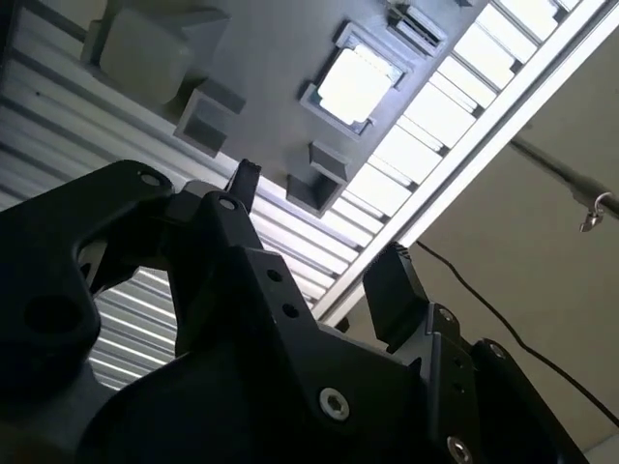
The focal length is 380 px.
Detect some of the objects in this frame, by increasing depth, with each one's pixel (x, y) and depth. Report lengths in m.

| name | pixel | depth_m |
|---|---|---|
| grey plastic block | [148, 58] | 0.150 |
| grey plastic block | [410, 23] | 0.242 |
| grey fixture board | [268, 53] | 0.276 |
| grey plastic block | [332, 176] | 0.287 |
| grey plastic block | [207, 119] | 0.300 |
| metal hook | [595, 216] | 0.457 |
| grey metal rod | [585, 189] | 0.463 |

